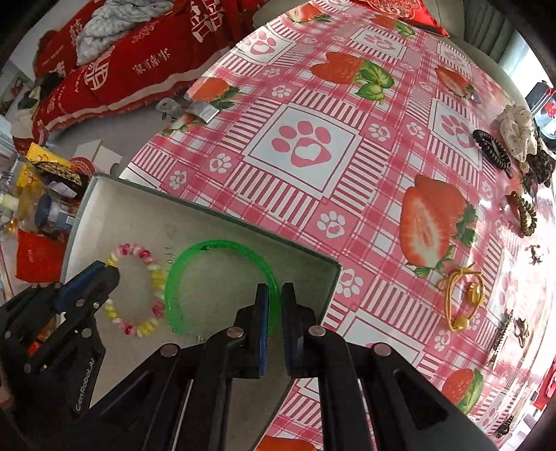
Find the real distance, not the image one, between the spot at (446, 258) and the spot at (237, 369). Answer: ~6.3 inches
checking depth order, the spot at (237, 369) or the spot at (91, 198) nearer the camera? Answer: the spot at (237, 369)
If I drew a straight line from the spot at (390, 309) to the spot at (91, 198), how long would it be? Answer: ~10.1 inches
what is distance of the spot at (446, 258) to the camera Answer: ~4.9 inches
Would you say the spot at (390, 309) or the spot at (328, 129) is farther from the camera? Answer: the spot at (328, 129)
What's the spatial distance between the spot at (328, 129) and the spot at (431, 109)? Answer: ~5.1 inches
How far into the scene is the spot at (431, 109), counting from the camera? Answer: ~5.8 inches
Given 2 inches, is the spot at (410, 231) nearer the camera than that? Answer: nope
